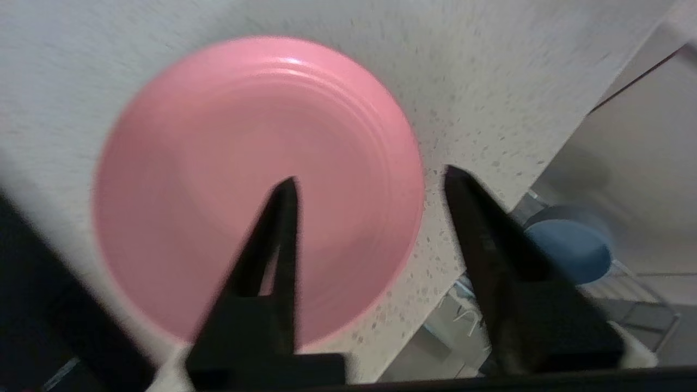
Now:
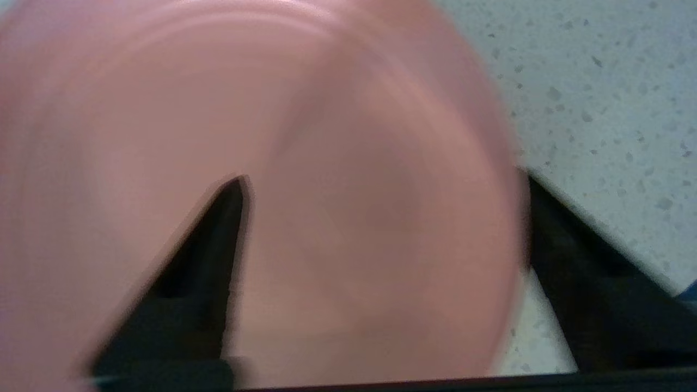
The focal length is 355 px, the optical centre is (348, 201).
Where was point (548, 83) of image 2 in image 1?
[429, 108]
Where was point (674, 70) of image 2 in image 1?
[489, 99]
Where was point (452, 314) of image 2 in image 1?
[391, 226]
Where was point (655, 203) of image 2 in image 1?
[491, 164]
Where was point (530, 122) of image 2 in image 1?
[422, 127]
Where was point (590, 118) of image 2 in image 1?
[452, 124]
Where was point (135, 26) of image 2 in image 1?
[207, 87]
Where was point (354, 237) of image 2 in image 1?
[334, 191]
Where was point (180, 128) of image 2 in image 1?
[232, 140]
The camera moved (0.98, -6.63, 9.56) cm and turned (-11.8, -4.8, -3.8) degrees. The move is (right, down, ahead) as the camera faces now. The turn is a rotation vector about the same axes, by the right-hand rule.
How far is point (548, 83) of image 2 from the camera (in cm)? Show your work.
In image 1: (429, 108)
Lens distortion: small
With the camera's turn undone = (429, 108) rotated by (11.8, 4.8, 3.8) degrees = (478, 28)
Shift in x = 478 - 548 = -70 px
Pixels from centre = 478 - 348 = 130 px
Depth = (focal length * move right - pixels from centre * move ahead) / shift = (355 * 0.98 - 130 * 9.56) / (-70) = (347.9 - 1242.8) / (-70) = -894.9 / (-70) = 12.8 cm
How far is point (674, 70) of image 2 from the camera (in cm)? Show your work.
In image 1: (489, 99)
Lens distortion: small
With the camera's turn undone = (489, 99) rotated by (11.8, 4.8, 3.8) degrees = (549, 20)
Shift in x = 549 - 674 = -125 px
Pixels from centre = 549 - 348 = 201 px
Depth = (focal length * move right - pixels from centre * move ahead) / shift = (355 * 0.98 - 201 * 9.56) / (-125) = (347.9 - 1921.56) / (-125) = -1573.66 / (-125) = 12.6 cm
